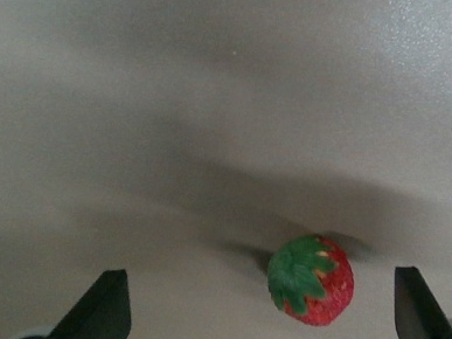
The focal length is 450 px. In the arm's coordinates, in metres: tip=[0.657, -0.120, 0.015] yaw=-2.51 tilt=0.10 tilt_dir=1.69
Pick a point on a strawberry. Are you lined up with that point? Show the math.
Strawberry: pixel (311, 279)
Where the gripper would land: (262, 275)
Error right in the image ≈ 0.017 m
Error up in the image ≈ 0.004 m
Image right, in the arm's axes = (cos(yaw), sin(yaw)) = (cos(-2.51), sin(-2.51)) = (-0.807, -0.590)
Image up, in the arm's axes = (-sin(yaw), cos(yaw)) = (0.590, -0.807)
Move = error right × image right + error up × image up = 0.017 × (-0.807, -0.590) + 0.004 × (0.590, -0.807) = (-0.011, -0.013) m
Goal = tip + move = (0.657, -0.120) + (-0.011, -0.013) = (0.646, -0.133) m
Distance to move = √((-0.011)² + (-0.013)²) = 0.017 m
Lined up (within 0.02 m)? 0.017 < 0.02, so yes
